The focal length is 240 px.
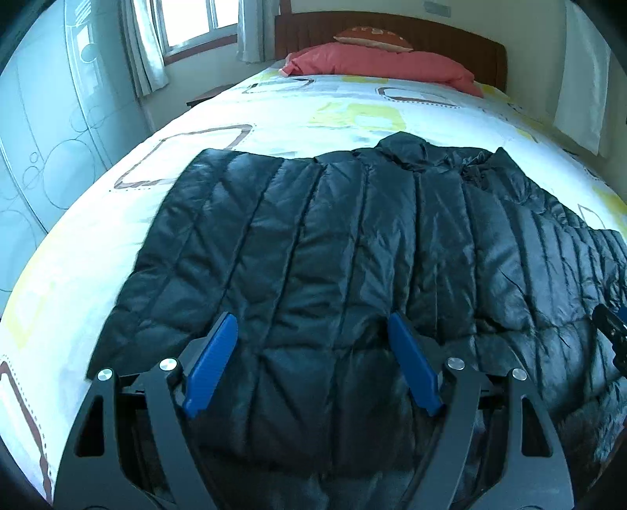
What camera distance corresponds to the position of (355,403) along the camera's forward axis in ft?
0.301

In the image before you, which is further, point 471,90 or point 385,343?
point 471,90

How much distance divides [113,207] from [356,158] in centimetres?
33.2

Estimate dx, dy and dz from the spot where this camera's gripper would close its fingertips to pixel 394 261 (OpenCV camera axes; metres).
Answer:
(0.047, -0.032, 0.005)

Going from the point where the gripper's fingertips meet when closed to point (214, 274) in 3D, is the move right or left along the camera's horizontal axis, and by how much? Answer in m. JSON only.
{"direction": "left", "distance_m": 0.060}

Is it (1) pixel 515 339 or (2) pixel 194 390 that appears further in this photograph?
(1) pixel 515 339

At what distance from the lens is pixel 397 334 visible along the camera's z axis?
0.097 meters

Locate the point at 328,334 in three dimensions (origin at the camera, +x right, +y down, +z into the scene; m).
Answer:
(0.007, 0.038, 0.114)

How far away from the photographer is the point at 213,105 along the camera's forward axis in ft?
1.967

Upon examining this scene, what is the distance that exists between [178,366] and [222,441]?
0.052m

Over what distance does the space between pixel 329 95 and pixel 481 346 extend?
651mm

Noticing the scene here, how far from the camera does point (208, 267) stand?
14.1cm

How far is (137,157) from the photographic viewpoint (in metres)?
0.398

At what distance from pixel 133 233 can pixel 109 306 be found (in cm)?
9.2

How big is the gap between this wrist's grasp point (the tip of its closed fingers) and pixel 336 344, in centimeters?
2.4

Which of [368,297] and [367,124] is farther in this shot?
[367,124]

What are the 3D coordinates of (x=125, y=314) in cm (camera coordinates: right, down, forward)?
(-12.1, 3.7, 11.9)

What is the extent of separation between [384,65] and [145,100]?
6.800 feet

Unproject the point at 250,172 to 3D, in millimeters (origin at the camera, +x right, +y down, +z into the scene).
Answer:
(-51, -68, 185)

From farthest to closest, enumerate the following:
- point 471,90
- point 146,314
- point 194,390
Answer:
point 471,90, point 146,314, point 194,390

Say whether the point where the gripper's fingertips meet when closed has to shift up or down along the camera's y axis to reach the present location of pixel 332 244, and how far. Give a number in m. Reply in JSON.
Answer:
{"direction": "up", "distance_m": 0.042}

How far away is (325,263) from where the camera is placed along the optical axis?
137 mm

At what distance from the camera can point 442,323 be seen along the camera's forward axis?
11.1 centimetres

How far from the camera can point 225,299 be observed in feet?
0.425

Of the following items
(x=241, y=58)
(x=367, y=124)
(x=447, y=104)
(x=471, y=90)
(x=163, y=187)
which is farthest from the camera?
(x=241, y=58)

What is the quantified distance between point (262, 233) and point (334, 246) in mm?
47

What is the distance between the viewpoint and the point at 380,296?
0.405ft
